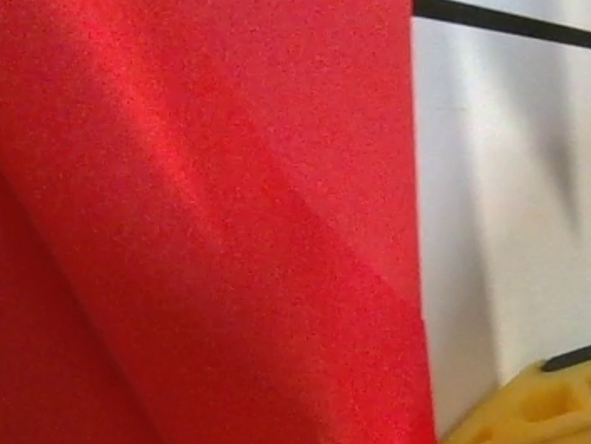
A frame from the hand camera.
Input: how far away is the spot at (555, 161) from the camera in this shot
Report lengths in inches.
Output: The depth is 5.7 in.
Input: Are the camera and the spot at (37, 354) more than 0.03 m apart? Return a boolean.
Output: True
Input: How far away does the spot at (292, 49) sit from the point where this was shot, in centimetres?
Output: 9.4 cm from the camera.
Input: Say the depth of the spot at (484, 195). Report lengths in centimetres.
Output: That's 12.7 cm.
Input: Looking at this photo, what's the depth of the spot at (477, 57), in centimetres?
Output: Its depth is about 12.3 cm.
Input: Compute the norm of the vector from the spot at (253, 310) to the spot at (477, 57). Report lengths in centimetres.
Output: It's about 6.9 cm.
